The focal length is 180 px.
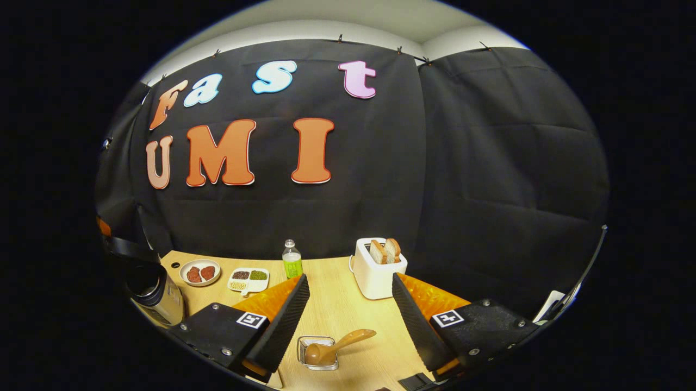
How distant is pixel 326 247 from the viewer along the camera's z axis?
77.2 centimetres

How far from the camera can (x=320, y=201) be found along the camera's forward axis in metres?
0.718

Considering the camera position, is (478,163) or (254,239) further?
(254,239)

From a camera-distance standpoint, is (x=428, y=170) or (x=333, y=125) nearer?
(x=333, y=125)

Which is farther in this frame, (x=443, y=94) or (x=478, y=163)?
(x=443, y=94)

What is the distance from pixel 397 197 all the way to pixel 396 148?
0.269 meters

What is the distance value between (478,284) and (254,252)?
40.10 inches

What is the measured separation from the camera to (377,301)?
0.452 meters

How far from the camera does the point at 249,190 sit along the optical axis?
628 millimetres

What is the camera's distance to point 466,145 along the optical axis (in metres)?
0.617

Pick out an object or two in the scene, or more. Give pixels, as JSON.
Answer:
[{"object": "wooden spoon", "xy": [330, 351]}]

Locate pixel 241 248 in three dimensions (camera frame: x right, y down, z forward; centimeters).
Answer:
(-49.4, 25.7, 66.8)

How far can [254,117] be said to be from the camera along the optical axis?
1.834 feet

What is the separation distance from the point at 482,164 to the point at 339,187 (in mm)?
628

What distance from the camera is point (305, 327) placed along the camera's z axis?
1.085ft

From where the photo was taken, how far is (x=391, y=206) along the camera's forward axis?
821 mm

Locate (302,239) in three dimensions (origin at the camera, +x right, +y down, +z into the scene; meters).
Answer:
(-0.203, 0.202, 0.732)

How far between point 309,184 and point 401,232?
541 mm
